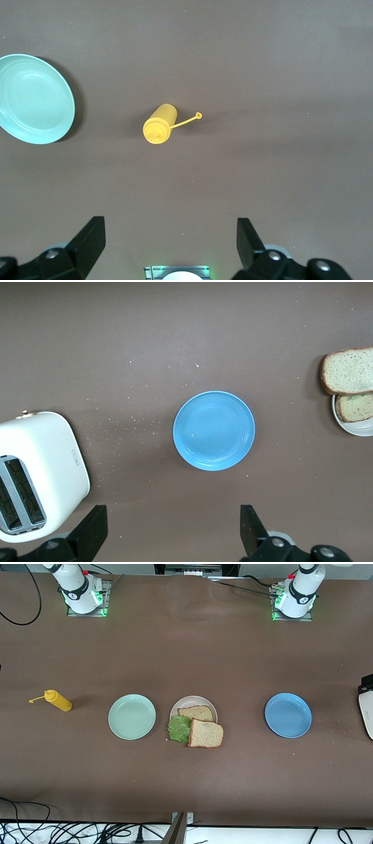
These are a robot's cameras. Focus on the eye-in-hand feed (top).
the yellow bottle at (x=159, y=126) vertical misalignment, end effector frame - Up: 58 mm
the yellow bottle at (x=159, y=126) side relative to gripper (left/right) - Left
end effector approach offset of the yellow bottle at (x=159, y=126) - 223 mm
